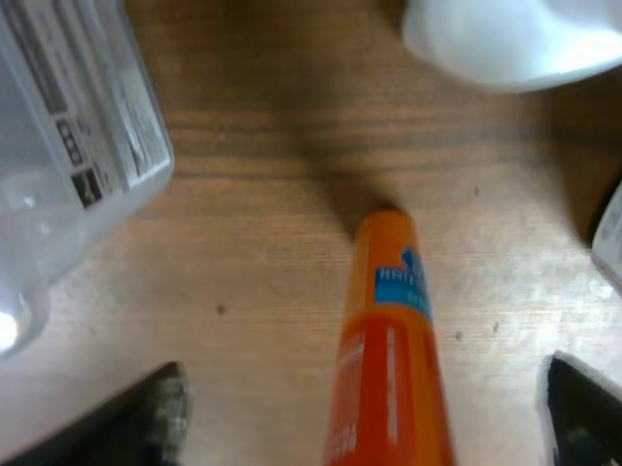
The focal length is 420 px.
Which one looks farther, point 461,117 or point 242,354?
point 242,354

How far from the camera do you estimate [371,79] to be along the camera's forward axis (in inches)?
6.11

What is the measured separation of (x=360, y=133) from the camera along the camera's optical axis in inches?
6.45

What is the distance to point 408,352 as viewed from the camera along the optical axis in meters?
0.10

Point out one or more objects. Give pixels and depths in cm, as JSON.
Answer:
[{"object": "orange tube", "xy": [384, 338], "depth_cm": 10.0}]

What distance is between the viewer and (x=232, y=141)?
0.569ft

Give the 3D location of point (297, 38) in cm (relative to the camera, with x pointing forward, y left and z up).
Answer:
(15.3, 0.5, 7.1)

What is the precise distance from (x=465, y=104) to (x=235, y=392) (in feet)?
0.61

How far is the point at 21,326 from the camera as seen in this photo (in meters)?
0.09

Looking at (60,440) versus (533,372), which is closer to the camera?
(60,440)

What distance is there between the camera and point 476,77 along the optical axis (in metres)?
0.14

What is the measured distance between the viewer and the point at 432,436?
0.248ft

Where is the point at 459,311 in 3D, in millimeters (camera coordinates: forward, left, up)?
(190, -69, -36)

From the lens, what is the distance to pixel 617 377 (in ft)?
0.63

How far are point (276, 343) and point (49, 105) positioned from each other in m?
0.14

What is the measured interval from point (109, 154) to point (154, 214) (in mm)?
63

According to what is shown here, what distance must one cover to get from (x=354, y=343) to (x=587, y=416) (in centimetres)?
5.1

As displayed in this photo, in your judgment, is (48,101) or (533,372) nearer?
(48,101)
